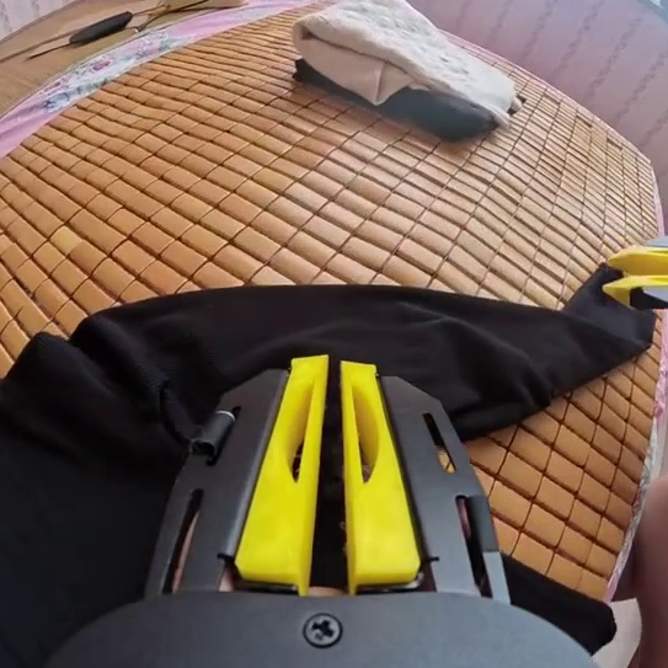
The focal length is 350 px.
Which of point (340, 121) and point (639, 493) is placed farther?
point (340, 121)

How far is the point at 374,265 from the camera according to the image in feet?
1.16

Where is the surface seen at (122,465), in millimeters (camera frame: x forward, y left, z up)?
(239, 173, -104)

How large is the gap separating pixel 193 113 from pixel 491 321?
1.647 ft

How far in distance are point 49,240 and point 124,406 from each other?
25.8 cm

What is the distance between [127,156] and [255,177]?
0.640 ft

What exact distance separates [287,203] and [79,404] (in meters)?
0.29

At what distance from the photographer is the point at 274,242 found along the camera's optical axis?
1.159 feet

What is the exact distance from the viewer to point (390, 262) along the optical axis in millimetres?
358

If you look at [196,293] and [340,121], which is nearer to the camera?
[196,293]

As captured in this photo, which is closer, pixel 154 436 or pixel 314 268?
pixel 154 436

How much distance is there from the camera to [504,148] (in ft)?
1.60

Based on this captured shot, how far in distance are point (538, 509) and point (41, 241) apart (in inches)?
24.39

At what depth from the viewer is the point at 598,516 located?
267 millimetres

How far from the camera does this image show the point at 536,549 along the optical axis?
25.0cm

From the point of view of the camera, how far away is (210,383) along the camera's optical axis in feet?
0.91

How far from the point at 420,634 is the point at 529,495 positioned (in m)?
0.30

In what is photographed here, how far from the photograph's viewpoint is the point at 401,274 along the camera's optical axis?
0.35 metres

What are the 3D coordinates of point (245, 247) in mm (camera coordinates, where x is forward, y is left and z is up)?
(348, 91, 89)

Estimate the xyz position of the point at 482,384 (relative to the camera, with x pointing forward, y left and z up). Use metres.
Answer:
(0.299, -0.137, -0.045)

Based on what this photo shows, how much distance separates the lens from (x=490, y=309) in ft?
1.09
